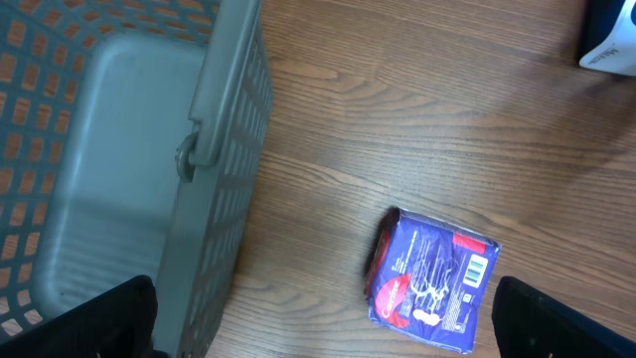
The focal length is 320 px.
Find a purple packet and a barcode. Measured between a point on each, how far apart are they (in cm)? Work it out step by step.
Purple packet: at (433, 260), depth: about 34.7 cm
Barcode: at (478, 264), depth: about 34.7 cm
Offset across the image: about 4.9 cm
Depth offset = 34.7 - 34.7 = 0.0 cm
Straight-line distance = sqrt(offset across the image^2 + depth offset^2) = sqrt(4.9^2 + 0.0^2) = 4.9 cm
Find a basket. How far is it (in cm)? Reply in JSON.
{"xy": [122, 68], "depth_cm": 41.8}
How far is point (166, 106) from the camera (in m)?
0.41
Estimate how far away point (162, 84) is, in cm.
41.6
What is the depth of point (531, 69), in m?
0.41
